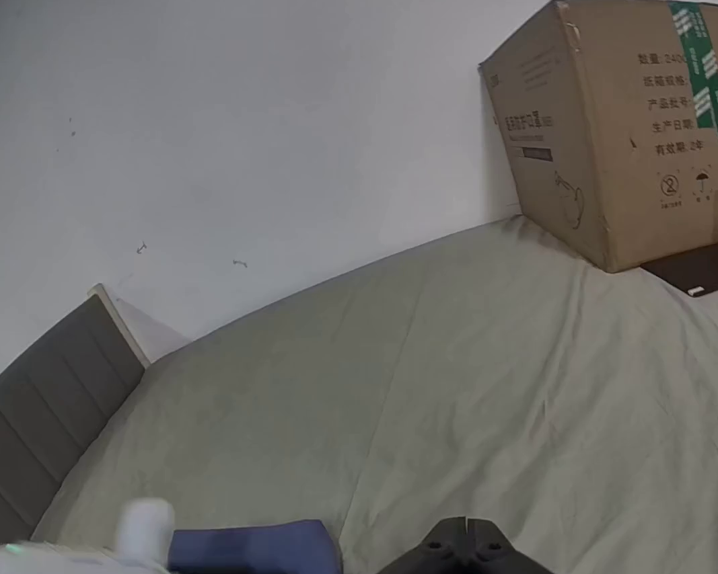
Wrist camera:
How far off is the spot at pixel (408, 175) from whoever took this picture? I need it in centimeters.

About 116.8 cm from the camera.

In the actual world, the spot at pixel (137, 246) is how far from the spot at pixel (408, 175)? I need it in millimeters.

approx 986 mm

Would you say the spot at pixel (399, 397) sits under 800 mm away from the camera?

Yes

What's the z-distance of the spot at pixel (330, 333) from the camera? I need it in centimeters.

I'd say 82.5 cm.

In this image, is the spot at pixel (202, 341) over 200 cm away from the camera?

No

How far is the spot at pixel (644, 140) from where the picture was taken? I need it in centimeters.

The spot at pixel (644, 140) sits about 49.8 cm away.

